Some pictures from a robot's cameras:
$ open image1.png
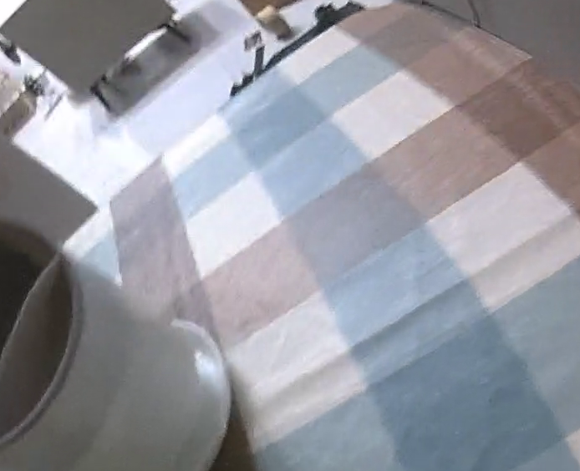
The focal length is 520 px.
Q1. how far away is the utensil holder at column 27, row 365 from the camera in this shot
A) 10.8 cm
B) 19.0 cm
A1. B)

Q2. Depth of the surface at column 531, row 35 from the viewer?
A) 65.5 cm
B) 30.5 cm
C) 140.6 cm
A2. A)

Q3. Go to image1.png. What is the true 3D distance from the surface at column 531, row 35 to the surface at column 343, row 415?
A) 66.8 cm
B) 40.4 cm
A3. A)

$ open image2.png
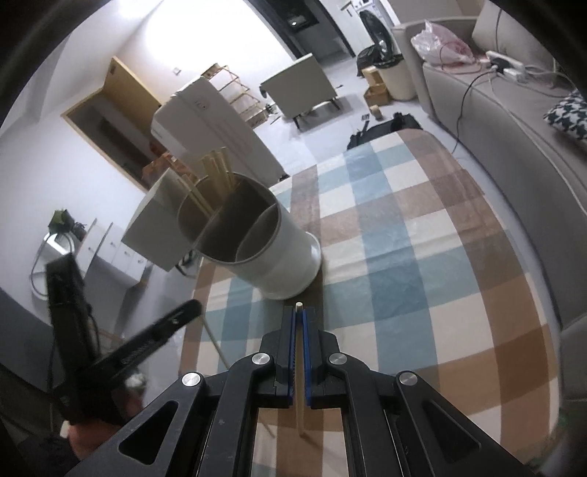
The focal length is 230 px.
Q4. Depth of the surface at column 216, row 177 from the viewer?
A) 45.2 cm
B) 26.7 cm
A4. B)

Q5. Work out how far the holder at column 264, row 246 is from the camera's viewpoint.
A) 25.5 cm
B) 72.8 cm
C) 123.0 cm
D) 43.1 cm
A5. A)

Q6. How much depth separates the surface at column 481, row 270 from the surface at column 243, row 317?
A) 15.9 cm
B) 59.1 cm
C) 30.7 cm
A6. A)

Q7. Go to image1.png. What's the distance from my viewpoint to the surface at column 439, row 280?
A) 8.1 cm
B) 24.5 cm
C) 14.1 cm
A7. B)

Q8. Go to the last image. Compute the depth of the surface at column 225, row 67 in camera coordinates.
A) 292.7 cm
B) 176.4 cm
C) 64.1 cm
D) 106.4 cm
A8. B)

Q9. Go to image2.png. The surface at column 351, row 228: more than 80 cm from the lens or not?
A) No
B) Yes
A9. A)

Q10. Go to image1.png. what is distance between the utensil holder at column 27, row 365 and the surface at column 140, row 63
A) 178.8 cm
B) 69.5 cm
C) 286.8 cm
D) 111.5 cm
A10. A)

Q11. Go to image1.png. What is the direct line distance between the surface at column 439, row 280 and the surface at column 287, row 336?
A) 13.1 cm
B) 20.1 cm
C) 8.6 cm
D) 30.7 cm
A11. C)

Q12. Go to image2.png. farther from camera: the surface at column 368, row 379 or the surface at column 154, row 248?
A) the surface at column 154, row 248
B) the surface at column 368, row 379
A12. A)

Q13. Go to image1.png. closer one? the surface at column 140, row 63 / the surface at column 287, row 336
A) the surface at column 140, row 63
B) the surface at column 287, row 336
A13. B)

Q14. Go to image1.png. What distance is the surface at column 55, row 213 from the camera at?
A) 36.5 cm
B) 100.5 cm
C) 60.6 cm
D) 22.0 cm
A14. B)

